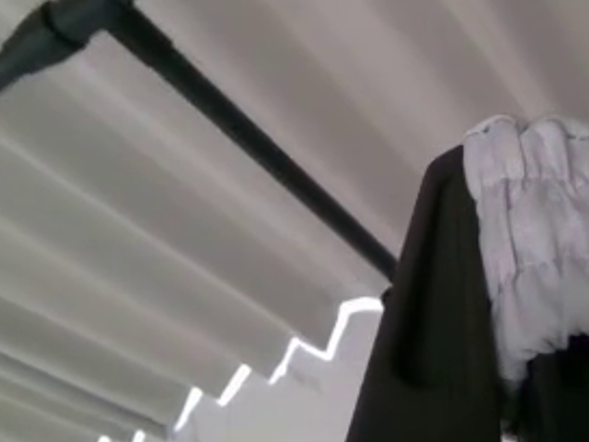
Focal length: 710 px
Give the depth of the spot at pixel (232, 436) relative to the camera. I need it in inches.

72.8in

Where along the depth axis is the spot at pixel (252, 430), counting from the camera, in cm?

181.7cm

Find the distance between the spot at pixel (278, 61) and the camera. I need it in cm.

123.7cm

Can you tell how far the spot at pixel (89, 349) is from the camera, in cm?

179.2cm

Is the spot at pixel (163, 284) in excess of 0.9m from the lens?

yes

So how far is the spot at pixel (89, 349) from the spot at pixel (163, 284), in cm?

29.5cm

